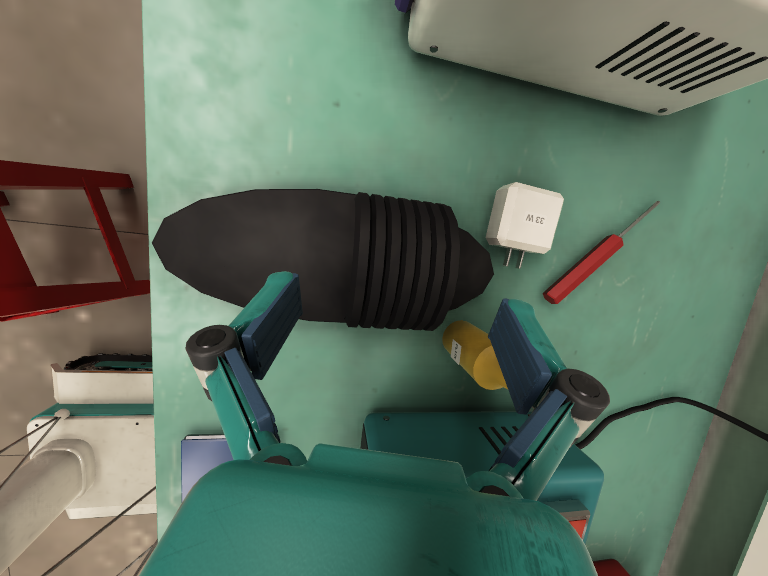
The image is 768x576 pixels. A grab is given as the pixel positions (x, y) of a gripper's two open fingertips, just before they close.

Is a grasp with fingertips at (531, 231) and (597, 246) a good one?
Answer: No

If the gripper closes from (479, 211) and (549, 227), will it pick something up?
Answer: Yes

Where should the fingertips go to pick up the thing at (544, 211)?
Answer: [[515, 262], [516, 174]]

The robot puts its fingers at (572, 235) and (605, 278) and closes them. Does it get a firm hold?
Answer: Yes

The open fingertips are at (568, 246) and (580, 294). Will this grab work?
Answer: Yes

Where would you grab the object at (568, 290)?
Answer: [[568, 254], [585, 282]]

